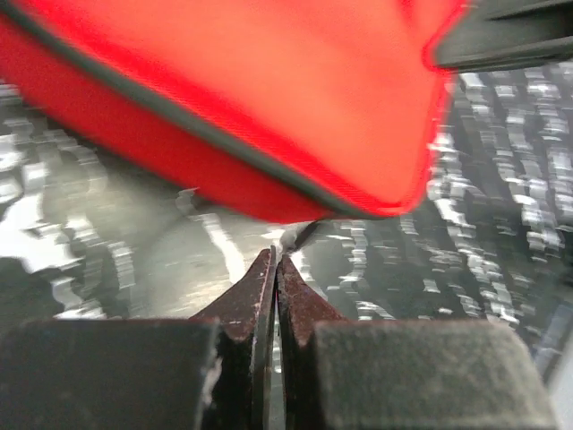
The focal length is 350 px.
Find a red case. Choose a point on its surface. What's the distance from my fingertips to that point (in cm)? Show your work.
Where the fingertips would meet: at (276, 262), depth ≈ 14.9 cm
Red case: at (293, 111), depth ≈ 14.3 cm
Forward = object depth - fingertip depth = 14.3 - 14.9 = -0.6 cm
Right of the fingertips ≈ 0.7 cm
Down from the fingertips ≈ -6.2 cm
Distance = sqrt(forward^2 + right^2 + down^2) = sqrt((-0.6)^2 + 0.7^2 + (-6.2)^2) = 6.3 cm
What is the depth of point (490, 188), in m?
0.412
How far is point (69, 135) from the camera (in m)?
0.195
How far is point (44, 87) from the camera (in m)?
0.149
